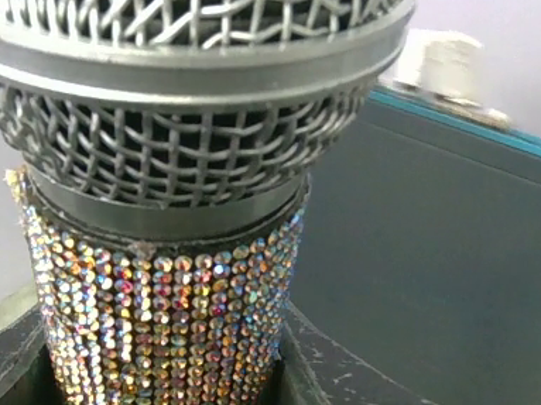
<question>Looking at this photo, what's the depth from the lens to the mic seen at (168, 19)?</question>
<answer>The depth of the mic seen at (168, 19) is 5.6 centimeters.</answer>
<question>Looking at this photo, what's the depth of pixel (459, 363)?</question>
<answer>The depth of pixel (459, 363) is 44.2 centimeters.</answer>
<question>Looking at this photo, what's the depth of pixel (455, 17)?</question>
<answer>The depth of pixel (455, 17) is 84.1 centimeters.</answer>
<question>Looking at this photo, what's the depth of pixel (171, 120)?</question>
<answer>The depth of pixel (171, 120) is 6.1 centimeters.</answer>
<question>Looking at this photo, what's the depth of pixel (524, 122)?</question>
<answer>The depth of pixel (524, 122) is 84.0 centimeters.</answer>
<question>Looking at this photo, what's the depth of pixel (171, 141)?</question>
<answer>The depth of pixel (171, 141) is 6.3 centimeters.</answer>
